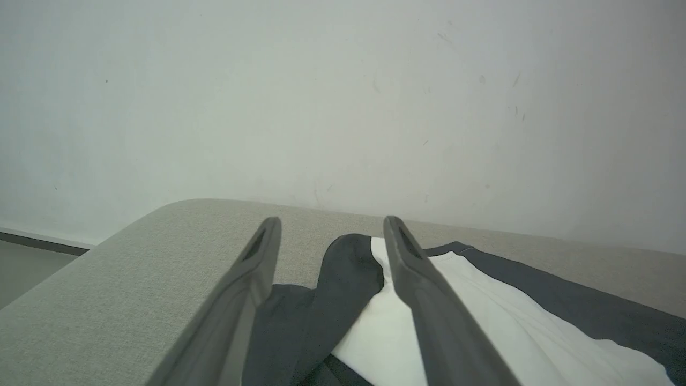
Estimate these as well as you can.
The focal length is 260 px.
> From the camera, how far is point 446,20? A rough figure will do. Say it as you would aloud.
Forty-seven centimetres.
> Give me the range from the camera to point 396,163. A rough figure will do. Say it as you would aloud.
Sixty centimetres.
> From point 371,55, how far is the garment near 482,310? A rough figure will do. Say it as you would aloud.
Forty-seven centimetres.
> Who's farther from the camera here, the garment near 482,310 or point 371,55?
Point 371,55.
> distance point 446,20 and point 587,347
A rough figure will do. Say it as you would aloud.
Fifty-one centimetres.
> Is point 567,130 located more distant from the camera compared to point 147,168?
No.
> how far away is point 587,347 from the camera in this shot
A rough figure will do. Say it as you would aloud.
Twenty-two centimetres.
